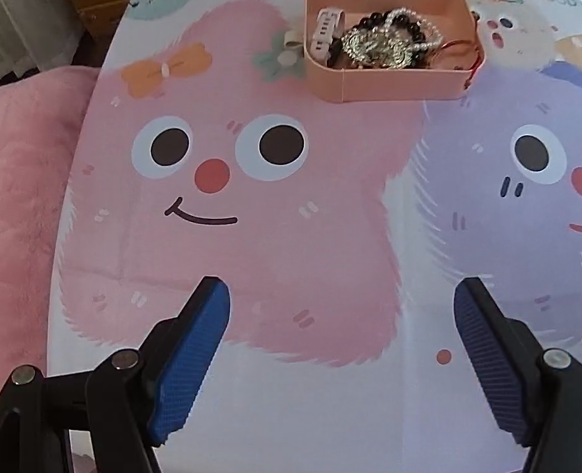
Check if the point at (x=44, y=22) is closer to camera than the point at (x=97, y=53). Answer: yes
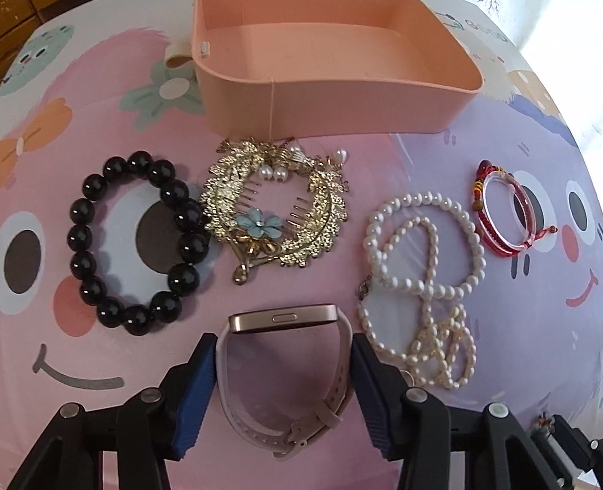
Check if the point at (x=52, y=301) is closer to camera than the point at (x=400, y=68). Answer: yes
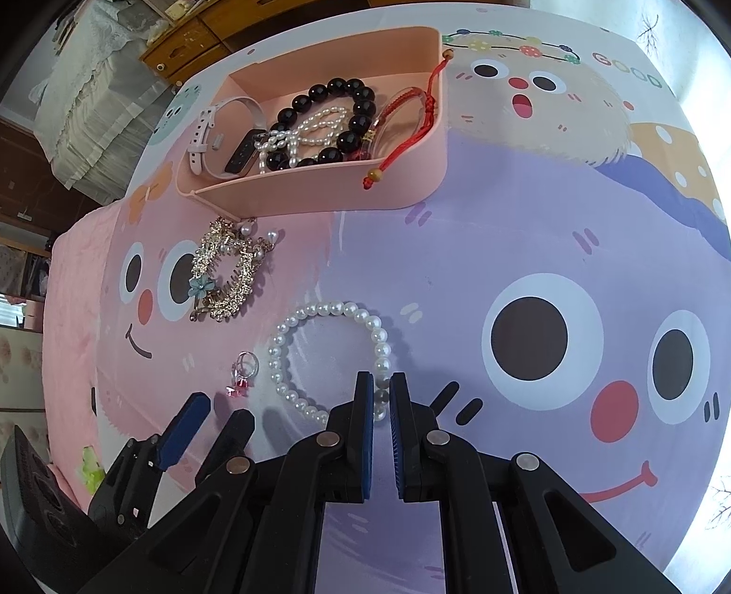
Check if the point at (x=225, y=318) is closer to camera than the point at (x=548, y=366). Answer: no
